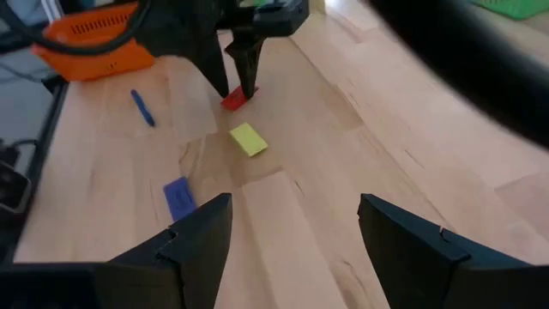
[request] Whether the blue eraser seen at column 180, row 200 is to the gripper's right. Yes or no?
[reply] No.
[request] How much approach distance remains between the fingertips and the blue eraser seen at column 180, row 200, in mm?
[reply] Around 114 millimetres.
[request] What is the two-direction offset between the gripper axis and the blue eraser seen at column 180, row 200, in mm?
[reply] Left: 90 millimetres, down: 64 millimetres.
